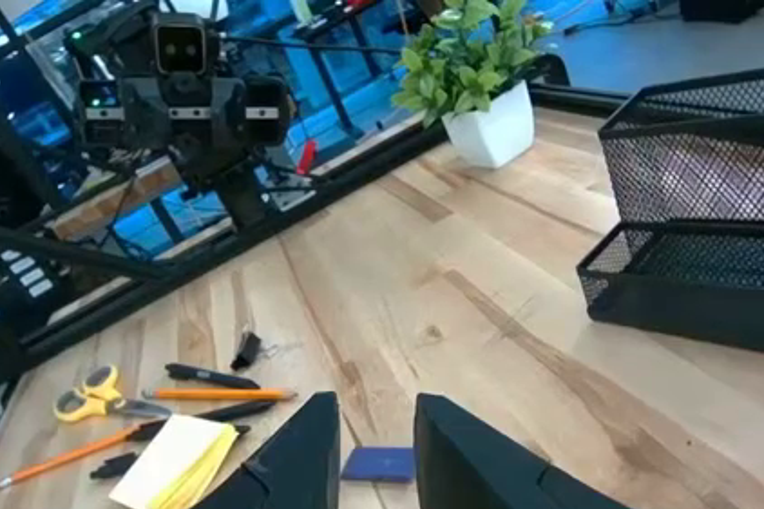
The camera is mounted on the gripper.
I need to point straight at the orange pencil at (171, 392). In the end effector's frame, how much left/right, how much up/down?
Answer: left 15 cm and down 18 cm
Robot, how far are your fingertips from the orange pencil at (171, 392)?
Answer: 43 cm
